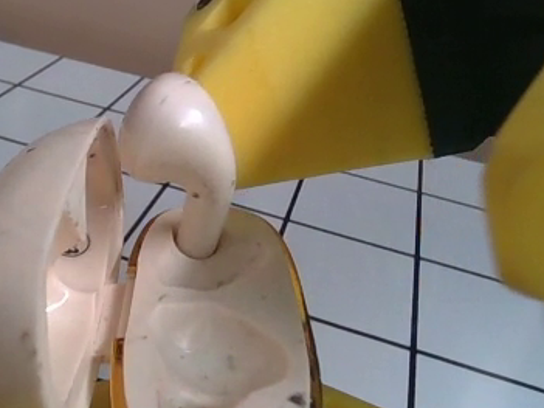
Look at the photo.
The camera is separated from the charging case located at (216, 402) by 2.6 in.
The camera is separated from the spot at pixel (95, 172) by 3.4 in.
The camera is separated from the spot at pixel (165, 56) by 27.9 in.
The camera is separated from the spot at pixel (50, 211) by 2.4 in.
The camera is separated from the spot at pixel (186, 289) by 3.1 in.
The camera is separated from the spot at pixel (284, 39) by 4.1 in.
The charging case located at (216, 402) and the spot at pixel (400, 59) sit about 3.1 in from each other.
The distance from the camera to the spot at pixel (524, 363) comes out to 15.8 in.
